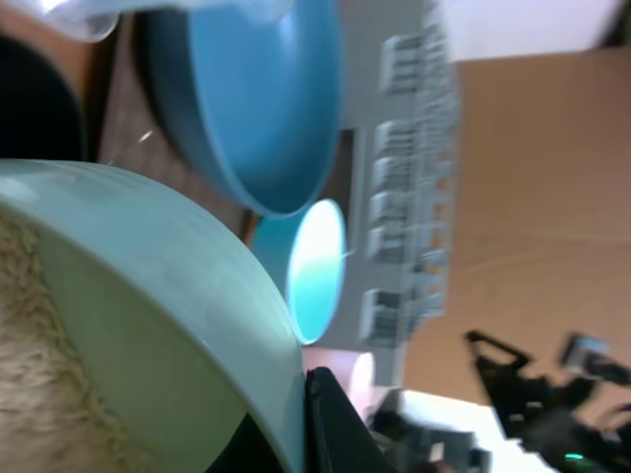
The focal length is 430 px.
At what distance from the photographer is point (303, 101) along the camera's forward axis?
358 mm

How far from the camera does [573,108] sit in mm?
953

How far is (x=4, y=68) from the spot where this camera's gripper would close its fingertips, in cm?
13.7

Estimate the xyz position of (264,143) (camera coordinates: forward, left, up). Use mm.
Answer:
(339, 41, 74)

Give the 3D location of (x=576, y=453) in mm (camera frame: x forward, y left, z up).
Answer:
(446, -267, -223)

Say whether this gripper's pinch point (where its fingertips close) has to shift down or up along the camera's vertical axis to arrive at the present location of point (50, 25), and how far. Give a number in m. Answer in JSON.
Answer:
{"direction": "up", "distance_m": 0.121}

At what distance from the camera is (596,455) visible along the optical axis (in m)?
0.443

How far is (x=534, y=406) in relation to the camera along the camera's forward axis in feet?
1.382

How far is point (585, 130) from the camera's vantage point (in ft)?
3.099

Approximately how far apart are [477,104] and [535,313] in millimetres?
501

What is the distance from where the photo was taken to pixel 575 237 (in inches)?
37.39

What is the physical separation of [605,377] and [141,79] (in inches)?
19.60

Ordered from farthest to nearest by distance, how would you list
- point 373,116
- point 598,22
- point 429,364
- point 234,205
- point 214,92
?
1. point 429,364
2. point 598,22
3. point 373,116
4. point 234,205
5. point 214,92

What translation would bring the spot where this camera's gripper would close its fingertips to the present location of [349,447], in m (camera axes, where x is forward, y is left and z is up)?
(-0.036, -0.010, 0.005)

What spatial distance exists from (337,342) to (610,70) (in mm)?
880

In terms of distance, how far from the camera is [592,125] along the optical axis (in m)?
0.941

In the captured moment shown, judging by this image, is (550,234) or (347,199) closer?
(347,199)

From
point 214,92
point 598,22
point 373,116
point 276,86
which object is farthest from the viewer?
point 598,22

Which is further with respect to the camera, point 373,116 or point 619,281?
point 619,281

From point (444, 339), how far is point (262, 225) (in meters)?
0.831

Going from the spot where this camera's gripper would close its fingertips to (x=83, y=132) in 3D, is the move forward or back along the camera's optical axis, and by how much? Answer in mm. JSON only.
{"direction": "forward", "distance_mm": 54}

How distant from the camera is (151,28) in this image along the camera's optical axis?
0.666 ft

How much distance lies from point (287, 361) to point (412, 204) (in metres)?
0.416

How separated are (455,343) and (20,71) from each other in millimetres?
1050

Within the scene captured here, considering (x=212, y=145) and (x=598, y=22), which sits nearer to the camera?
(x=212, y=145)

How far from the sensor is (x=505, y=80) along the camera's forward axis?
100.4 cm

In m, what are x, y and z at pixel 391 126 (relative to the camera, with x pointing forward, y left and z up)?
(0.487, -0.084, 0.124)
